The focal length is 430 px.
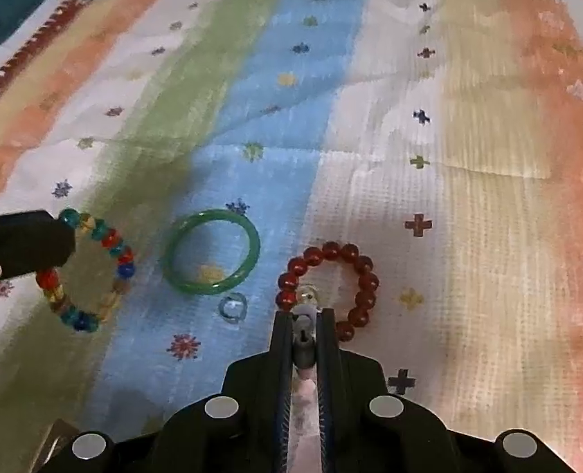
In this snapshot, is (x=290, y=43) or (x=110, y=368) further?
(x=290, y=43)

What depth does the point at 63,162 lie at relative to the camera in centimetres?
40.1

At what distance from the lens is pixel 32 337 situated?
285 millimetres

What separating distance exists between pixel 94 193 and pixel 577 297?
1.359 ft

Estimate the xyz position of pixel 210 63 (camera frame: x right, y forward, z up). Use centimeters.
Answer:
(-9.5, 46.2, 20.0)

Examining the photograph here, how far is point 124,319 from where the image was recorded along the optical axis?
29.1 centimetres

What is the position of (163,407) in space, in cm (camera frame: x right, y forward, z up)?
(-8.4, 25.3, -11.1)

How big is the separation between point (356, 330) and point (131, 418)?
0.526ft

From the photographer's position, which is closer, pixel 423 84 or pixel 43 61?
pixel 423 84

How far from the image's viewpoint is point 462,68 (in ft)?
1.313

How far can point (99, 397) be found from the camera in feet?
0.845

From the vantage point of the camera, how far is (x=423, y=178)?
323 millimetres

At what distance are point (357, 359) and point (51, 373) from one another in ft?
0.873

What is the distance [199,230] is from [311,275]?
0.099 meters

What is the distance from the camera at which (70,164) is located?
397 millimetres

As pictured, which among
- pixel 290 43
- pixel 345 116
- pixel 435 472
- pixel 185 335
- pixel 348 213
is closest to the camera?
pixel 435 472

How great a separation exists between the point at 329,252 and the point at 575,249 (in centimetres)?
18.9

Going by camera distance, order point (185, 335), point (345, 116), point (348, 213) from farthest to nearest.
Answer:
point (345, 116)
point (348, 213)
point (185, 335)

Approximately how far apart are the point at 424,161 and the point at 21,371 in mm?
364

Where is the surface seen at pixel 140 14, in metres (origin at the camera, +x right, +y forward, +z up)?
(-0.243, 0.578, 0.347)

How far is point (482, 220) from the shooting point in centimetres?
29.5

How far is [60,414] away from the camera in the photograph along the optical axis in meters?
0.249

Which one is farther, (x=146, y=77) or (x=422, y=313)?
(x=146, y=77)
